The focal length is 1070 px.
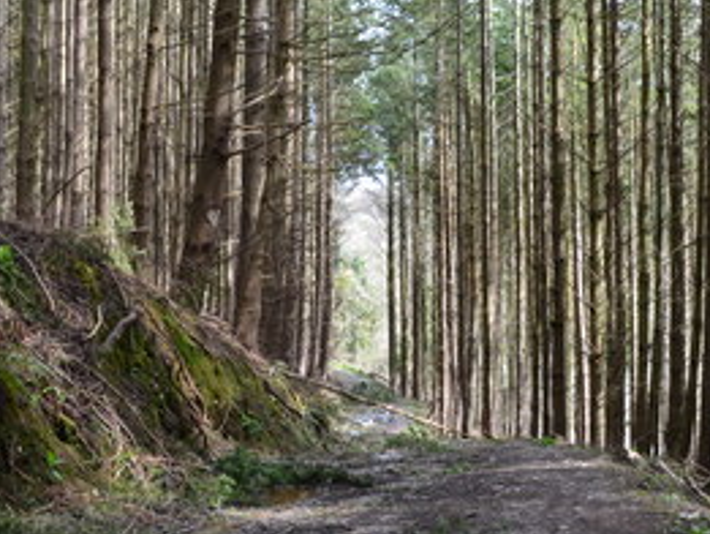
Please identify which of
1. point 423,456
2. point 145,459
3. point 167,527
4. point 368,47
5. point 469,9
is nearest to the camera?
point 167,527

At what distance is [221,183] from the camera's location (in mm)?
8023

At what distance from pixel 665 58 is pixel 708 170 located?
3.85 meters

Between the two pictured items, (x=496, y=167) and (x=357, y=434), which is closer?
(x=357, y=434)

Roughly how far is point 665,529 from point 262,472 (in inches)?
104

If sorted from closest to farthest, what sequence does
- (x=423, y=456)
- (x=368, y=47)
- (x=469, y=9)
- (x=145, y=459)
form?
(x=145, y=459) → (x=423, y=456) → (x=368, y=47) → (x=469, y=9)

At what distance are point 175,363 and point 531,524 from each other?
307cm

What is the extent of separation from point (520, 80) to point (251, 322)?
54.6 ft

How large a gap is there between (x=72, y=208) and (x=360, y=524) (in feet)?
32.4

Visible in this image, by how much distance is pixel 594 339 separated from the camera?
1718 cm

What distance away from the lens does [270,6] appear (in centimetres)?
1377

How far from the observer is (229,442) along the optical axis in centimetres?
693

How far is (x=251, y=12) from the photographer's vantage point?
1292 centimetres

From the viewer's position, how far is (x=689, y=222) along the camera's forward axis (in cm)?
1839

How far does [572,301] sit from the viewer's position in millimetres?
20920

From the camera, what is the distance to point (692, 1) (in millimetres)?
15250

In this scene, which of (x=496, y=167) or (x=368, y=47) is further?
(x=496, y=167)

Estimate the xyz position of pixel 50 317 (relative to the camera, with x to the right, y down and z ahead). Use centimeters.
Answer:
(-173, 28, 611)

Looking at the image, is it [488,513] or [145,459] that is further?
[145,459]

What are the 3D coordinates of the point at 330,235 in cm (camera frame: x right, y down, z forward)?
(-63, -83, 2773)

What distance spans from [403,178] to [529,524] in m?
31.2

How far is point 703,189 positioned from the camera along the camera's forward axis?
42.4 feet

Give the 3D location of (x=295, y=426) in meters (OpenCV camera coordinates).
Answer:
(-0.45, 1.19, 8.11)
